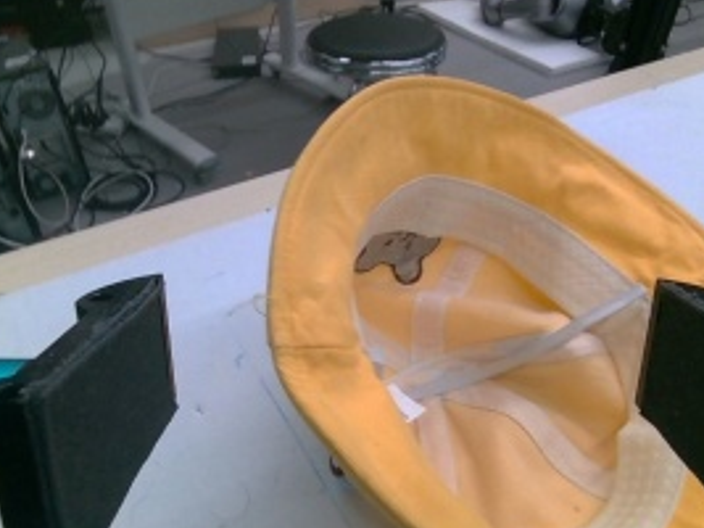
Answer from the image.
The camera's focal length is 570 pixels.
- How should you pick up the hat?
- Pinch the soft fabric brim gently between your fingers and lift slowly.
- I'd like the distance from the camera to the spot at pixel (80, 487). I need it in m. Roughly is fine.
- 0.07 m
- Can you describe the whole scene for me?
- A yellow-orange hat lies on a white table with its inside showing, including a pale inner band and a thin strap across the opening. My black gripper fingers are at the left and right edges of the view. Beyond the table, a round dark-topped stool, table legs and tangled cables can be seen on a grey floor.
- how far is the spot at pixel (80, 487) from the hat at (526, 397) in real life
I need it in m. Roughly is fine.
- 0.24 m
- how about the spot at pixel (204, 238), is it farther than 0.5 m from the camera
- no
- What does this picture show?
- An upturned yellow-orange fabric hat rests on a white tabletop between the black fingers of a gripper.
- Which is at less depth: the spot at pixel (172, 51) or the hat at (526, 397)?
- the hat at (526, 397)
